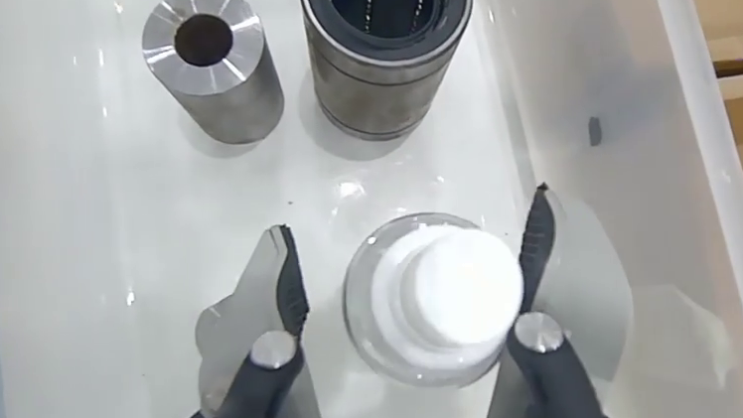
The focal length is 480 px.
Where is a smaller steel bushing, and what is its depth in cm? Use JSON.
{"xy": [209, 64], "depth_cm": 16.0}
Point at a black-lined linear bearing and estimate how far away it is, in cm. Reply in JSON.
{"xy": [383, 23], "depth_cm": 17.0}
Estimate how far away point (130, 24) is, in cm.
19.8
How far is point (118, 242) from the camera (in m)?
0.187
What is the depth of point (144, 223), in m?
0.190
